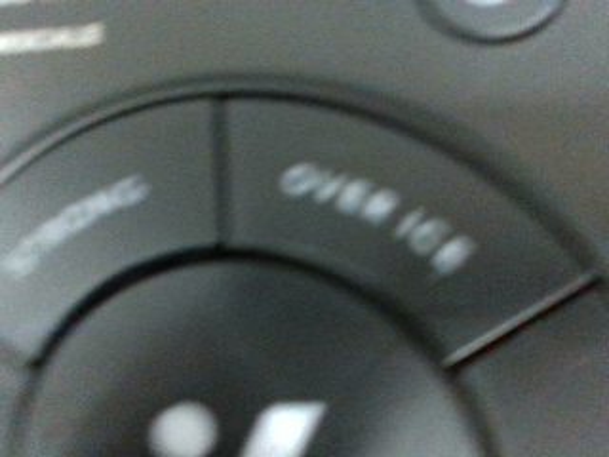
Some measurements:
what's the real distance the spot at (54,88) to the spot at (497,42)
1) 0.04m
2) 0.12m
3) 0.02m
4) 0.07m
1) 0.04m

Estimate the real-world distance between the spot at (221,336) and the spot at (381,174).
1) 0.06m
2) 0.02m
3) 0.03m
2) 0.02m

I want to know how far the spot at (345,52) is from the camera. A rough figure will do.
0.05m

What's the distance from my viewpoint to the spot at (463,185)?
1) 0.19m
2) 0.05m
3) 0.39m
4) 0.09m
2) 0.05m

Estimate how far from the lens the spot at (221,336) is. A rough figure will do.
0.05m

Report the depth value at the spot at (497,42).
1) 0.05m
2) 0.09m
1) 0.05m

